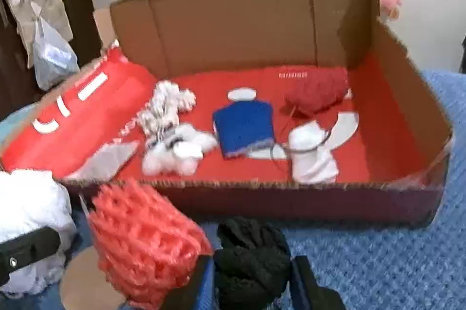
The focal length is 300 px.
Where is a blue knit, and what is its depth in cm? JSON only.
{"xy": [246, 129], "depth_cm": 24.3}
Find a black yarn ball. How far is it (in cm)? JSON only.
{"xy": [250, 270], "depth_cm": 11.0}
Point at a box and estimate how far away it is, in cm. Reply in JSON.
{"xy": [250, 18], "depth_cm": 32.5}
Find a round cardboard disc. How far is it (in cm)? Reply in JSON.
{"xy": [85, 289], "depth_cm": 15.4}
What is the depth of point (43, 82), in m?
1.004
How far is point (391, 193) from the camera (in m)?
0.137
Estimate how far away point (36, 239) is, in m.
0.132
